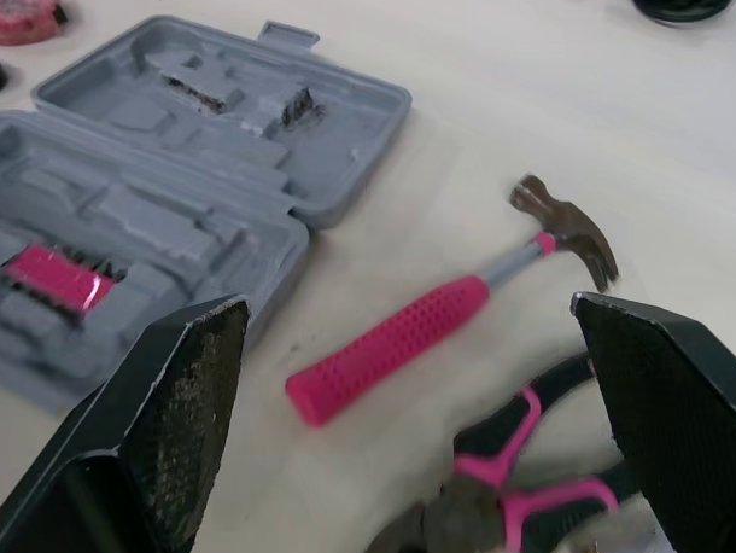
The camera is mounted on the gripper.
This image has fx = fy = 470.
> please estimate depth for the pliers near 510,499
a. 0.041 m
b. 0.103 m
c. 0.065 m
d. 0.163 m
d
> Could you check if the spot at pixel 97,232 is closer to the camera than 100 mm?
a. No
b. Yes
a
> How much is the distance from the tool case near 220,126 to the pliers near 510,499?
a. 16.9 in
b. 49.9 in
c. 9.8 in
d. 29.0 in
c
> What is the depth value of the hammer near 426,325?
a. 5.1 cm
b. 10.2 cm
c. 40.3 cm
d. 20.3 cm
d
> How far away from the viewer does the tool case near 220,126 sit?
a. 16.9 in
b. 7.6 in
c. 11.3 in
c
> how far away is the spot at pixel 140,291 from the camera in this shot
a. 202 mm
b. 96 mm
a
